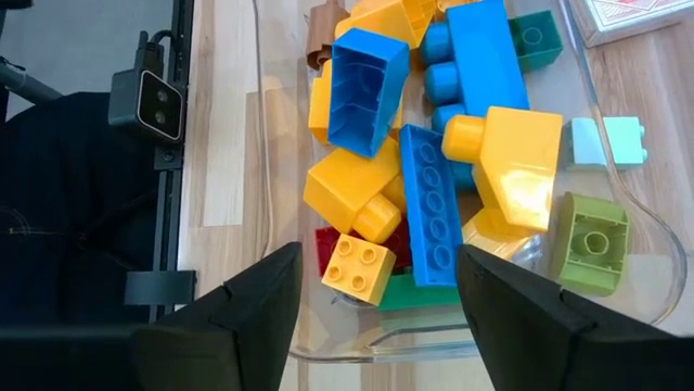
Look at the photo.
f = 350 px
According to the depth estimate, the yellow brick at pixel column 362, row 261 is 0.201 m from the camera.
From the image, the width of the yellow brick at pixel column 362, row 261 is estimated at 0.035 m.
